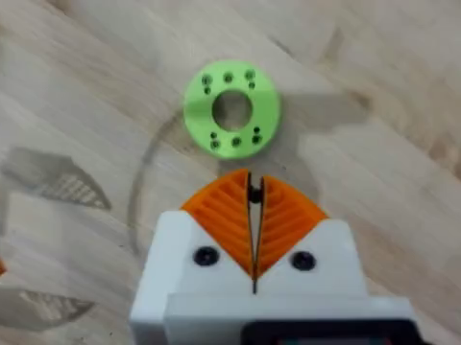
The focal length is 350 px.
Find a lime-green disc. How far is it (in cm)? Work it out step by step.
Pixel: (228, 76)
Opposite edges: (231, 60), (231, 158)
Apparent size = 158 − 60 = 98 px
Real size ≈ 8.7 cm
Depth = focal length × real size / apparent size = 350 × 8.7 / 98 = 31.1 cm
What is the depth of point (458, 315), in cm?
39.1
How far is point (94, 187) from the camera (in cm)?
33.9
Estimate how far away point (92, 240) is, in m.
0.35
